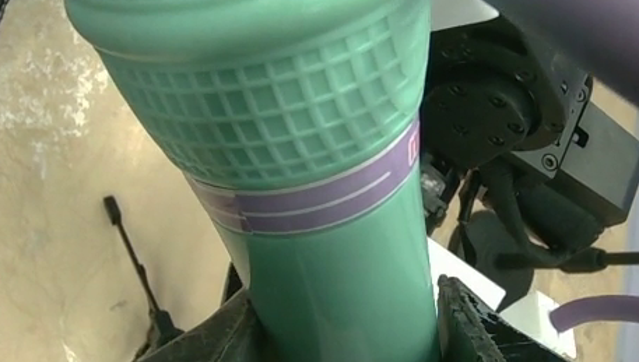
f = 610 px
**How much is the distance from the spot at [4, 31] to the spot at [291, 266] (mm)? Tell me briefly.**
The distance from the spot at [4, 31] to the spot at [291, 266] is 461 millimetres.

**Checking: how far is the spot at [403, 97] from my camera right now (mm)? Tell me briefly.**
In camera coordinates, the spot at [403, 97] has a depth of 87 millimetres.

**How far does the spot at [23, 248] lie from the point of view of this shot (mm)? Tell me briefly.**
The distance between the lens and the spot at [23, 248] is 464 millimetres.

